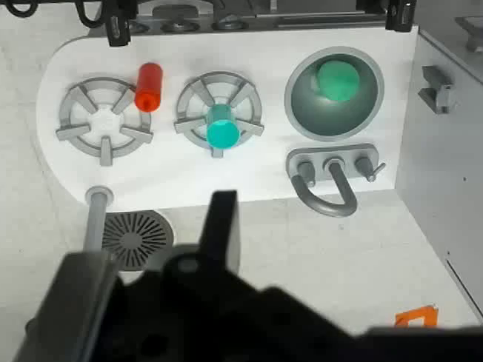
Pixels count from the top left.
- The sink less wide than 30cm?
1) Yes 2) No
- 1) Yes
- What's the camera's distance to the sink?
1) 91.4cm 2) 45.1cm
- 1) 91.4cm
